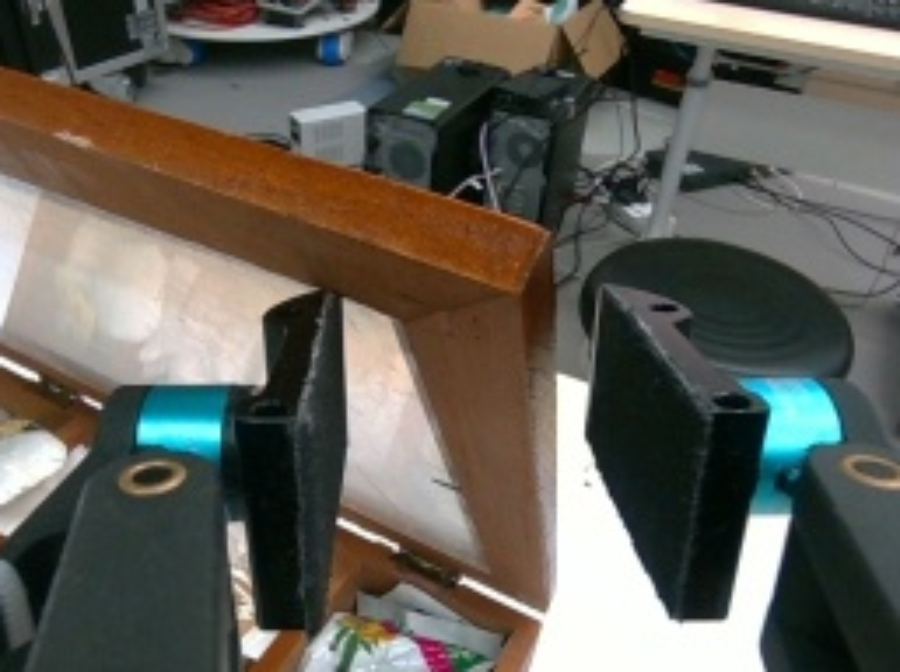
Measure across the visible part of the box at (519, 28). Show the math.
Physical size ~ 69.5 cm
Endpoints: (405, 22), (622, 35)
Apparent size = sqrt((622 - 405)**2 + (35 - 22)**2) = 217 px
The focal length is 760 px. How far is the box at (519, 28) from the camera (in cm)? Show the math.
Distance = focal length * physical size / apparent size = 760 * 69.5 / 217 = 243.4 cm
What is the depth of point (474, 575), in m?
0.246
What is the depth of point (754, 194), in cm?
212.4
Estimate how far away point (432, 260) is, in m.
0.101
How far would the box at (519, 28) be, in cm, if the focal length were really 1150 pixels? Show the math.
Distance = focal length * physical size / apparent size = 1150 * 69.5 / 217 = 368.3 cm
